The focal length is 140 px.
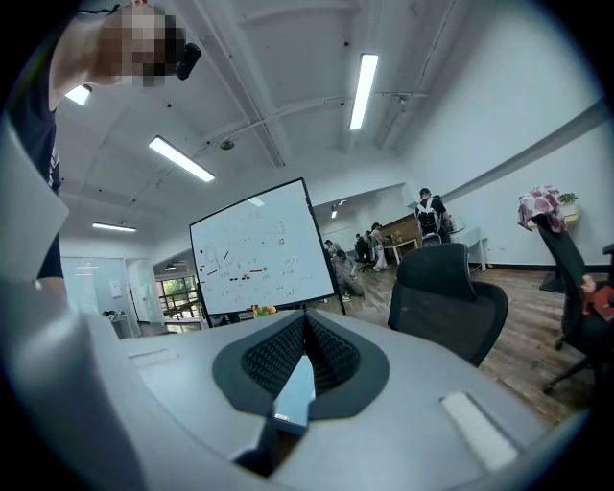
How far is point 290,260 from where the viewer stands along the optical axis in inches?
41.00

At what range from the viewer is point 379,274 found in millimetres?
3840

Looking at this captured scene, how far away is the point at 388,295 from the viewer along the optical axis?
2.364 meters

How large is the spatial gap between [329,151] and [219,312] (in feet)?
12.420

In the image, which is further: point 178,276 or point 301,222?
point 178,276

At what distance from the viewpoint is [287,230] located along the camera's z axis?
3.484 feet

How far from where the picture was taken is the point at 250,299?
1071mm

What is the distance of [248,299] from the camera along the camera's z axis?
1.074 m

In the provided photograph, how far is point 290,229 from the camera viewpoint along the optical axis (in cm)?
105.8

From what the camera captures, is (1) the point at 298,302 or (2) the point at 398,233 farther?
(2) the point at 398,233

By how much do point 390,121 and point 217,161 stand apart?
3.852 metres

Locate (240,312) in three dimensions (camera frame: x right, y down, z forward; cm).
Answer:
(-55.5, 61.1, 108.2)

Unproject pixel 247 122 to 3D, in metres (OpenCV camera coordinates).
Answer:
(-1.063, -2.089, 2.072)

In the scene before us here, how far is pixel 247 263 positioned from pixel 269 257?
19.1cm

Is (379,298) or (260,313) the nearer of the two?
(260,313)

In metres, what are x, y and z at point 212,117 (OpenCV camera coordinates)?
(-1.570, -2.035, 1.738)

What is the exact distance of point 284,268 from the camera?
1.045m

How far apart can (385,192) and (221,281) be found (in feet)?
15.201

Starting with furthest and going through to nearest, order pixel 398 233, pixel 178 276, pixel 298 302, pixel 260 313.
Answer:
pixel 178 276, pixel 398 233, pixel 298 302, pixel 260 313

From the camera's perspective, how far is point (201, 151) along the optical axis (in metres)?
1.692

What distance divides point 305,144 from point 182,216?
394.6 cm

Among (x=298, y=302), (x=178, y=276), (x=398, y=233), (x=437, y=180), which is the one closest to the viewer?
(x=298, y=302)

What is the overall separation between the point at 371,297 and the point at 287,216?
2.427 meters
